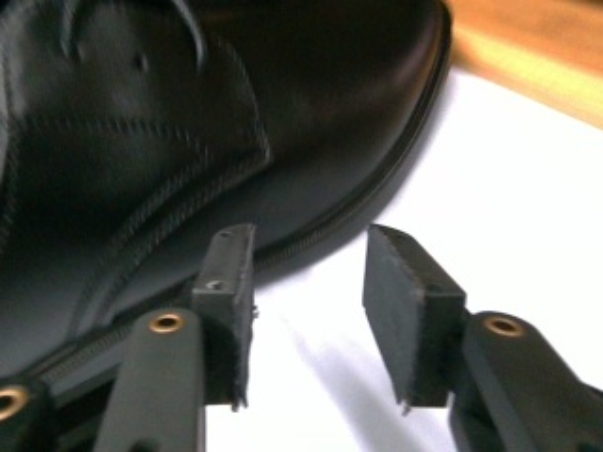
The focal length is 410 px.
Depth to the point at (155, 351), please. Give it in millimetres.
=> 60 millimetres
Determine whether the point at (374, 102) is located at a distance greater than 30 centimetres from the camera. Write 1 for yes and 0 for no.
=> 0
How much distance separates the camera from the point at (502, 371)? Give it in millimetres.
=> 59 millimetres
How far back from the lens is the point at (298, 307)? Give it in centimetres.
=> 15.3 centimetres
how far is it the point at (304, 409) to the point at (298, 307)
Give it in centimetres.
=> 3.5 centimetres
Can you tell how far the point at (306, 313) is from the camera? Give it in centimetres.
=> 15.1 centimetres
